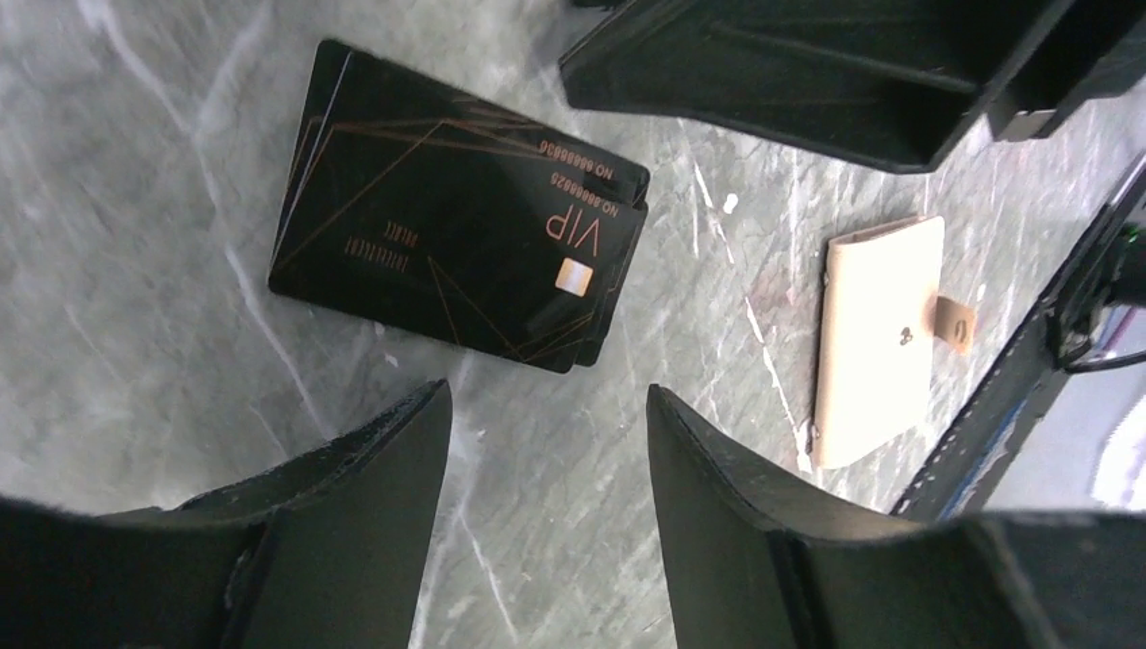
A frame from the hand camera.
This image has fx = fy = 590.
[INFO] the tan card holder seen at 889,314 to the black card seen at 464,217 dist (cm): 20.0
[INFO] the black card seen at 464,217 width (real) (cm): 5.9
